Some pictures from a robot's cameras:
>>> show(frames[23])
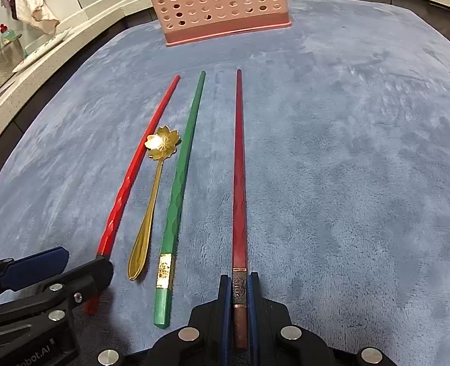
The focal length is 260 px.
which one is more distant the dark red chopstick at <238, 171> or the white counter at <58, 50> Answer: That's the white counter.
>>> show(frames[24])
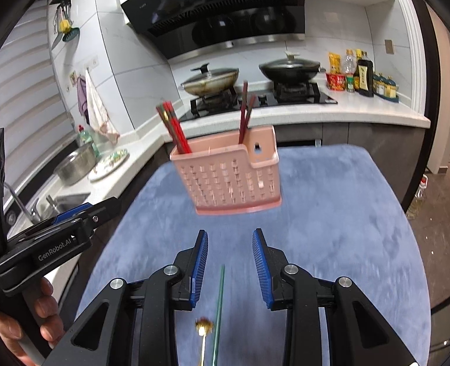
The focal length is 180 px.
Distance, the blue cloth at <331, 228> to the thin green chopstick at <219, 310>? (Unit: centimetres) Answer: Estimated: 23.5cm.
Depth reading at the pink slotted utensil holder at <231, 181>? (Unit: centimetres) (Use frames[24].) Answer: 32.4cm, roughly.
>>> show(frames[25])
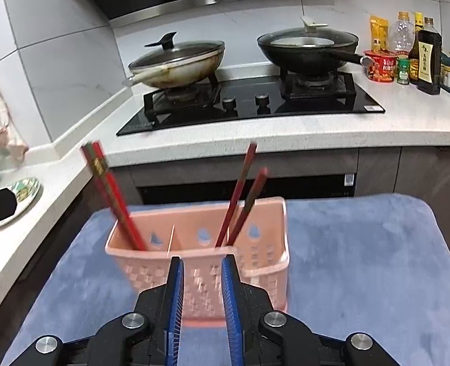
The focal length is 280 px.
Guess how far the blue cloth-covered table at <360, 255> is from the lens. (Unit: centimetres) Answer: 38.3cm, roughly.
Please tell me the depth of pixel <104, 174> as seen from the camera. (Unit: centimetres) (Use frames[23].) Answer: The camera is 20.1cm from pixel <104, 174>.
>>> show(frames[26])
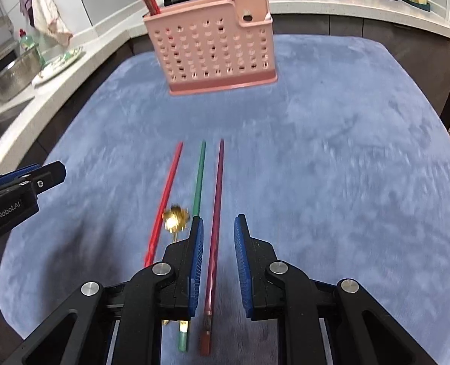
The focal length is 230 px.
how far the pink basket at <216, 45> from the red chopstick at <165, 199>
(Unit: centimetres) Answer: My estimate is 22.8cm.
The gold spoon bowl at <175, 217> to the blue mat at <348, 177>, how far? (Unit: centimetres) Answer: Approximately 18.7cm.
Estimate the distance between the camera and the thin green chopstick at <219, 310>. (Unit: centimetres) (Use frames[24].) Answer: Somewhere near 22.1cm.
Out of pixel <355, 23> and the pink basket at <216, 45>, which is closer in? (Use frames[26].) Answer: The pink basket at <216, 45>, by the look of it.
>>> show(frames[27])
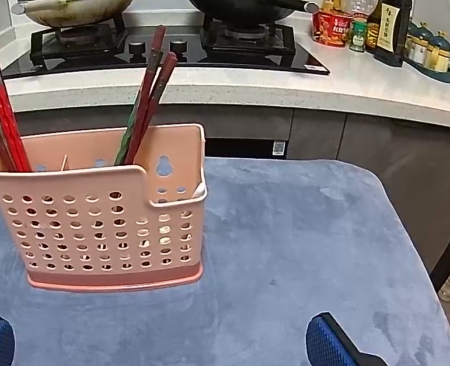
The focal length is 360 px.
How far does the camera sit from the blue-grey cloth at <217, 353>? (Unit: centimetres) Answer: Depth: 29.5cm.
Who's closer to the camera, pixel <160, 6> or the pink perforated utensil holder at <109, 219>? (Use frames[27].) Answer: That would be the pink perforated utensil holder at <109, 219>.
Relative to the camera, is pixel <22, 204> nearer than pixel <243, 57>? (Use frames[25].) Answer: Yes
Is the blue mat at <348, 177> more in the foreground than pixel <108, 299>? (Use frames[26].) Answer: No
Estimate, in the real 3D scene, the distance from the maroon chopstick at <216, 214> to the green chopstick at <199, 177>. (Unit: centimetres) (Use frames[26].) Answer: 5.2cm
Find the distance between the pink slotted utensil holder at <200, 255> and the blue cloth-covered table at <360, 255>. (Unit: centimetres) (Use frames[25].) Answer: roughly 26.6cm
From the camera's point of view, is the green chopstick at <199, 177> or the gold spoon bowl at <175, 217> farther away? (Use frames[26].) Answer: The green chopstick is the farther one.
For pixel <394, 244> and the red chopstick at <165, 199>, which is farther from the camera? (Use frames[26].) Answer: The red chopstick at <165, 199>, I'd say.
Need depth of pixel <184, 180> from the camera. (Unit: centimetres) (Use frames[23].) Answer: I'd say 17.1cm.
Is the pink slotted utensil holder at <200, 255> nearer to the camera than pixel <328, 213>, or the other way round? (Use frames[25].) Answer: The pink slotted utensil holder at <200, 255> is nearer the lens.
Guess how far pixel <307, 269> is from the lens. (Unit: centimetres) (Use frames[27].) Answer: Depth: 38.3cm.
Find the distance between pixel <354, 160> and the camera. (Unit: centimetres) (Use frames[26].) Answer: Around 24.0cm.
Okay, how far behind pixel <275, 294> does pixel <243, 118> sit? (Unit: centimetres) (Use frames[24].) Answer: Around 23.6cm, I think.
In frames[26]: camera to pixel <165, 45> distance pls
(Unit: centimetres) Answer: I'd say 29.9cm.
